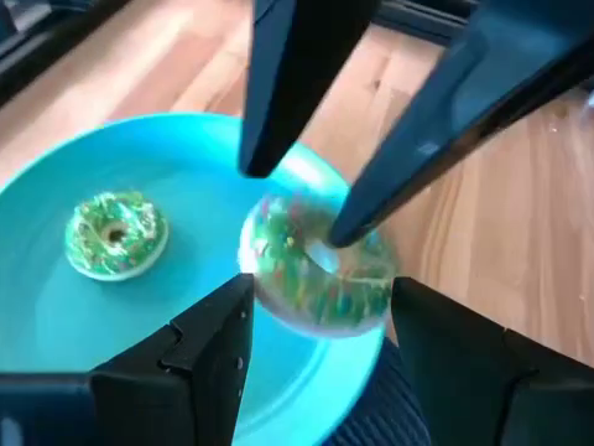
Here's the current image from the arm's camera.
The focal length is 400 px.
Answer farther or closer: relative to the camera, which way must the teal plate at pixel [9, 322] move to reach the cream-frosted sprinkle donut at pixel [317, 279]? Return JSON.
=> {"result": "closer"}
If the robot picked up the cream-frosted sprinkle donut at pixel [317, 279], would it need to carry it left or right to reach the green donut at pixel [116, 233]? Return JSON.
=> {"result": "left"}
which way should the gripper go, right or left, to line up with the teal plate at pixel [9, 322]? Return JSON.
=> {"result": "left"}
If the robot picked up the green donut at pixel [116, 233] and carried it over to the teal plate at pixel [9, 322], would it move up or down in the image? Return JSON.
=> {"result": "down"}
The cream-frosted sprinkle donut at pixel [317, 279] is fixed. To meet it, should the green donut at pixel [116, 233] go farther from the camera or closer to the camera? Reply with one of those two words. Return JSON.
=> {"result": "closer"}
